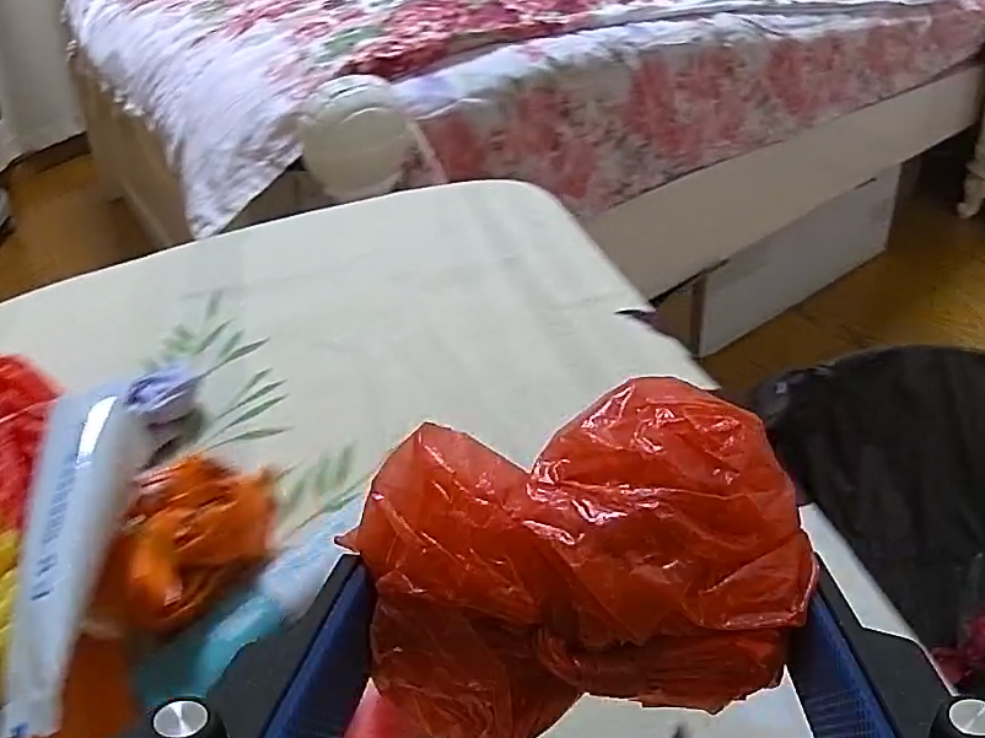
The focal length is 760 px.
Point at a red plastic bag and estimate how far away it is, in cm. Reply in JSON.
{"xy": [651, 565], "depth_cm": 9.5}
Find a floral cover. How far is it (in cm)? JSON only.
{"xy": [576, 44], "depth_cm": 73.8}
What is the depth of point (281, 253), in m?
0.353
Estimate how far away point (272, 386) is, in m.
0.274
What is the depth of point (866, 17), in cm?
108.2
